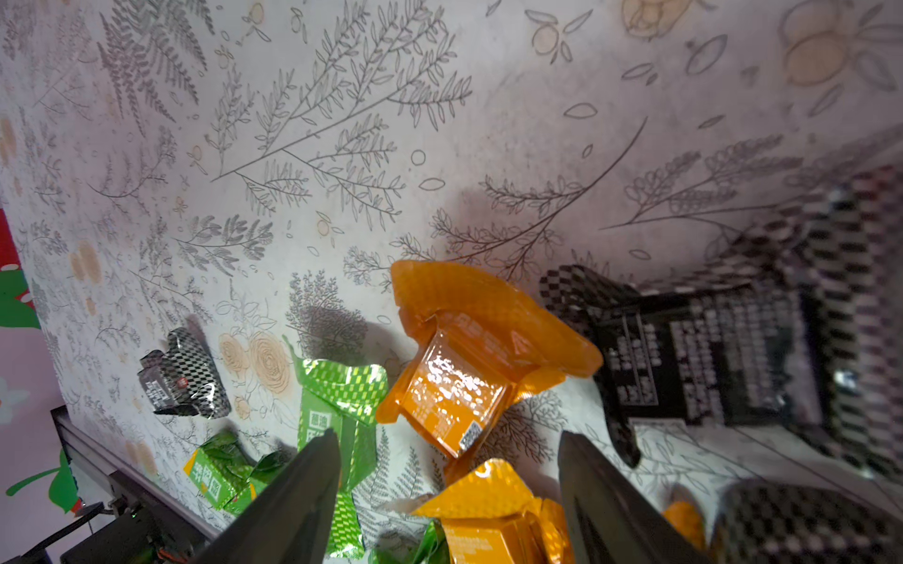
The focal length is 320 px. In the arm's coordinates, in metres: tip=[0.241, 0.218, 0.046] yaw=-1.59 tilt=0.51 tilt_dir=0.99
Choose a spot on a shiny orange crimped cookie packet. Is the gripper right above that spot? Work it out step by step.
Shiny orange crimped cookie packet: at (496, 351)
Going straight down, the gripper lands at: (476, 409)
Offset right in the picture ≈ 0.006 m
Offset up in the picture ≈ 0.021 m
Picture right, in the arm's axes = (cos(yaw), sin(yaw)) = (cos(-1.59), sin(-1.59)) = (-0.019, -1.000)
Picture up, in the arm's axes = (-sin(yaw), cos(yaw)) = (1.000, -0.019)
Move = offset right × picture right + offset up × picture up = 0.006 × (-0.019, -1.000) + 0.021 × (1.000, -0.019) = (0.021, -0.006) m
New position = tip + move = (0.241, 0.218) + (0.021, -0.006) = (0.262, 0.212) m
Length of the move = √(0.021² + (-0.006)²) = 0.022 m
Lined up (within 0.02 m)? 0.022 ≥ 0.02, so no
